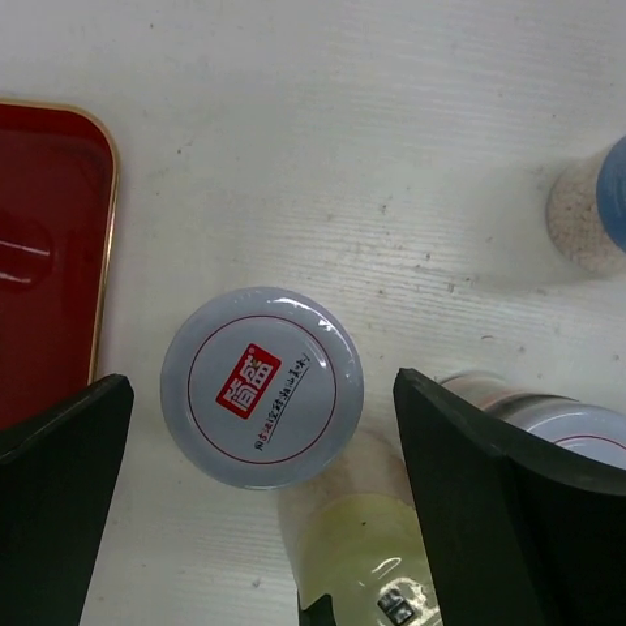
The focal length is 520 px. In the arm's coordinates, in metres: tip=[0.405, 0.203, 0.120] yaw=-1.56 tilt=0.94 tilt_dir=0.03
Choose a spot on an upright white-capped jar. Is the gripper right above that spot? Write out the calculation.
Upright white-capped jar: pixel (262, 385)
Where the gripper would land: (262, 382)
Error right in the picture ≈ 0.000 m
Error up in the picture ≈ -0.001 m
Picture right, in the arm's axes = (cos(yaw), sin(yaw)) = (cos(-1.56), sin(-1.56)) = (0.011, -1.000)
Picture up, in the arm's axes = (-sin(yaw), cos(yaw)) = (1.000, 0.011)
Move = error right × picture right + error up × picture up = 0.000 × (0.011, -1.000) + (-0.001) × (1.000, 0.011) = (-0.001, 0.000) m
Goal = tip + move = (0.405, 0.203) + (-0.001, 0.000) = (0.404, 0.203) m
Distance to move = √((-0.001)² + 0.000²) = 0.001 m
Lined up (within 0.02 m)? 0.001 < 0.02, so yes
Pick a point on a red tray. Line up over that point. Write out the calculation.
Red tray: pixel (16, 194)
Where the gripper would land: (262, 382)
Error right in the picture ≈ -0.127 m
Error up in the picture ≈ 0.087 m
Picture right, in the arm's axes = (cos(yaw), sin(yaw)) = (cos(-1.56), sin(-1.56)) = (0.011, -1.000)
Picture up, in the arm's axes = (-sin(yaw), cos(yaw)) = (1.000, 0.011)
Move = error right × picture right + error up × picture up = -0.127 × (0.011, -1.000) + 0.087 × (1.000, 0.011) = (0.086, 0.128) m
Goal = tip + move = (0.405, 0.203) + (0.086, 0.128) = (0.491, 0.331) m
Distance to move = √(0.086² + 0.128²) = 0.154 m
Lined up before the move (within 0.02 m)? 0.154 ≥ 0.02, so no
